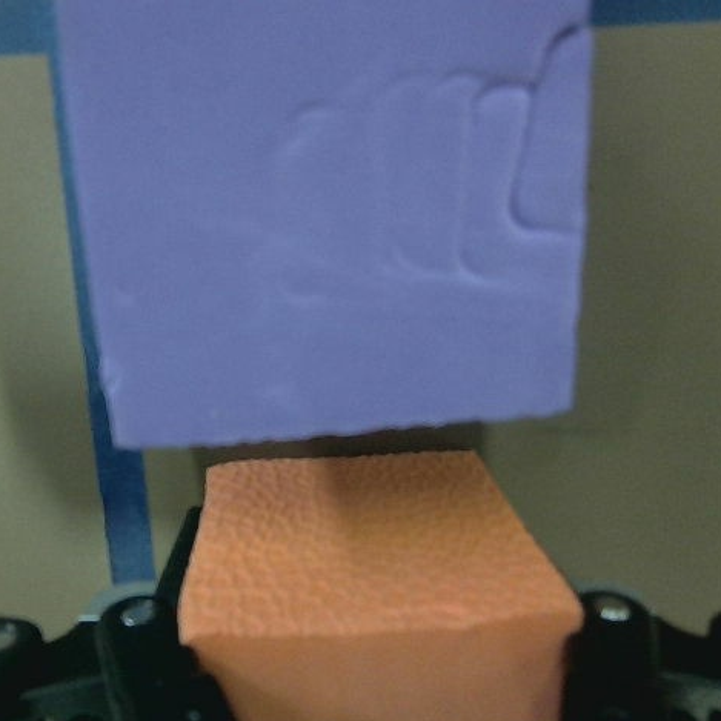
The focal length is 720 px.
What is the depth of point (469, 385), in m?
0.088
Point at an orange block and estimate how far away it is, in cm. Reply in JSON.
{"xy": [365, 538], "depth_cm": 12.5}
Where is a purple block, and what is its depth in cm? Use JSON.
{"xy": [318, 215], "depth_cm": 8.4}
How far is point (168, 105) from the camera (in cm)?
8.1
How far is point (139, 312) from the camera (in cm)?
8.6
